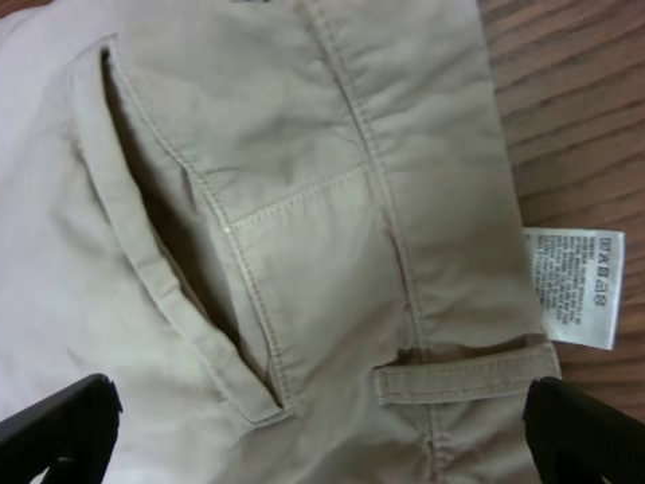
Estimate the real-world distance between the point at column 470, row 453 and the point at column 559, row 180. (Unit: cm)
It comes to 10.8cm.
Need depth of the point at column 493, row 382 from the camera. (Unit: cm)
That's 15.8cm.
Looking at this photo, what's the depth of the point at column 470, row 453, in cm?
16.8cm from the camera.
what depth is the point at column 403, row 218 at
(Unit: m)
The depth is 0.163m.
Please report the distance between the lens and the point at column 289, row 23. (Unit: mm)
Close to 165mm.
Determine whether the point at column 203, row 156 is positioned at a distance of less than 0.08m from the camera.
no
